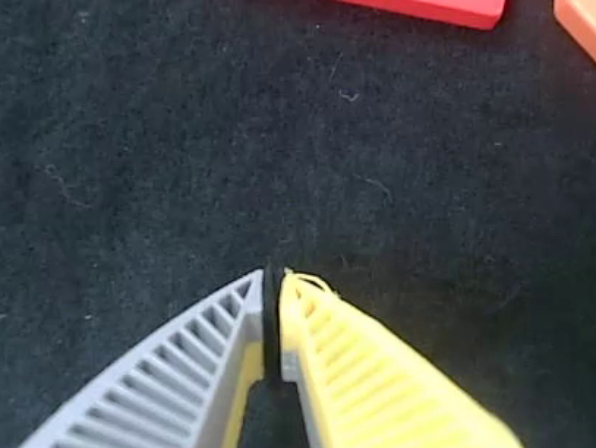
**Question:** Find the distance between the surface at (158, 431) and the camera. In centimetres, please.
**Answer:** ~9.0cm

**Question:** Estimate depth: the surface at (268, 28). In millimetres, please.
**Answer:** ~147mm

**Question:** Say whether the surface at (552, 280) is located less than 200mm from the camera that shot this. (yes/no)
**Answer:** yes

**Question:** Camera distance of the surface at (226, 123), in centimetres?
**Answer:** ~14.7cm

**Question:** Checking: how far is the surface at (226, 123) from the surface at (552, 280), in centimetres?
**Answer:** ~7.8cm

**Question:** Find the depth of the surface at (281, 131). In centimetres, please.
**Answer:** ~14.6cm

